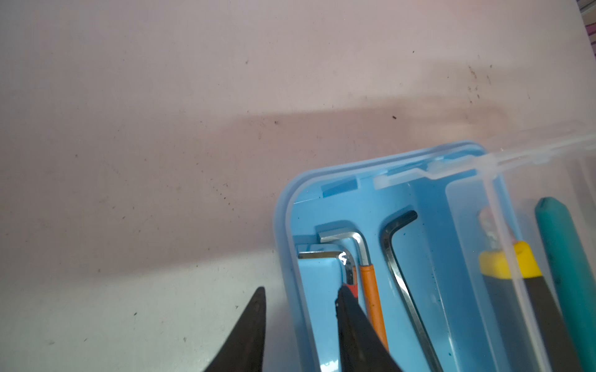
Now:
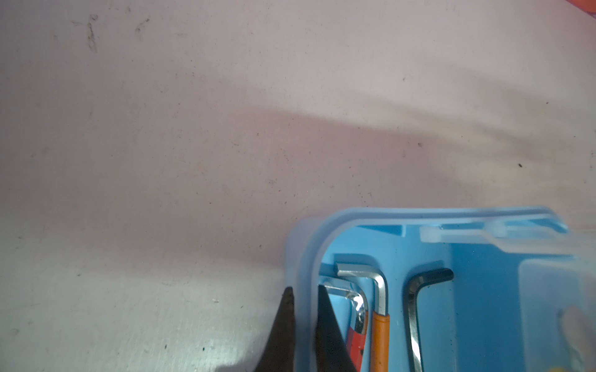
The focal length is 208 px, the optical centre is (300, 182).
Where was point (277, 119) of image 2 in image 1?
[98, 135]
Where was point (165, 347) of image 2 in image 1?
out of view
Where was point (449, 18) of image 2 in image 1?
out of view
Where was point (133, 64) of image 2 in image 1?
out of view
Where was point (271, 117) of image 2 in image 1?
[91, 134]
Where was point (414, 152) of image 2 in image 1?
[271, 131]
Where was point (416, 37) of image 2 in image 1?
[255, 19]
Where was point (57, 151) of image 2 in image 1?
out of view
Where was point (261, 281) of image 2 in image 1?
[106, 308]
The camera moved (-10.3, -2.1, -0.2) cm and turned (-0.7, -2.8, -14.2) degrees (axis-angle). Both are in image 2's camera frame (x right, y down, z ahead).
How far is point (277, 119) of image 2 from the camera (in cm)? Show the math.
Match in image 1: (98, 135)
Lens distortion: small
With the camera's turn undone = (98, 135) rotated by (0.7, 2.8, 14.2) degrees = (133, 89)
Shift in x = 133 - 277 = -144 px
Pixels from centre = 133 - 300 = -167 px
Depth = (focal length × move right - pixels from centre × move ahead) / shift = (208 × (-10.3) - (-167) × (-0.2)) / (-144) = (-2142.4 - 33.4) / (-144) = -2175.8 / (-144) = 15.1 cm
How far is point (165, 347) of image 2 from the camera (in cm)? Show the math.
Match in image 1: out of view, so can't triangulate
Depth by eye ≈ 12.3 cm
